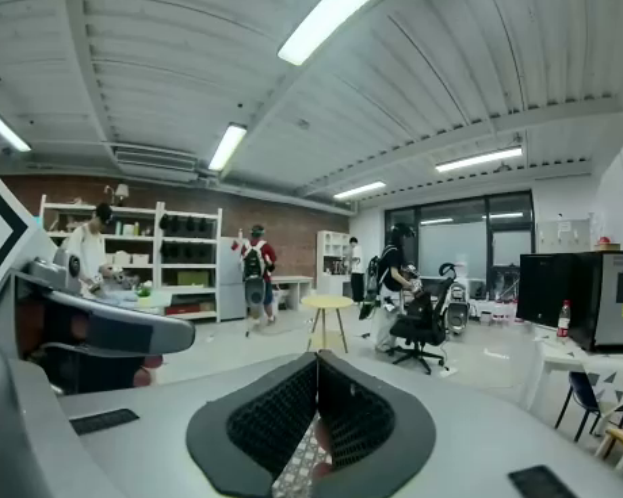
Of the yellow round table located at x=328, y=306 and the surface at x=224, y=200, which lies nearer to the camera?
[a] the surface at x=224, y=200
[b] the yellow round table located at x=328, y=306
b
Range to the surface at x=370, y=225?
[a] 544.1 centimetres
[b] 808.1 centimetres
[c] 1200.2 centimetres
a
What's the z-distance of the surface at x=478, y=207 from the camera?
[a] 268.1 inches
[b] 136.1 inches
b
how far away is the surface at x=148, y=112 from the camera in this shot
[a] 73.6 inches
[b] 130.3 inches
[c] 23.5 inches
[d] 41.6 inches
a
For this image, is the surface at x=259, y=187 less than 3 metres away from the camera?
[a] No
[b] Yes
a
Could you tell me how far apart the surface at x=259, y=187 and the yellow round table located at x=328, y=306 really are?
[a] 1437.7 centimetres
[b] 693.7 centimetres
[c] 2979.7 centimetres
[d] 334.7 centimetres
d
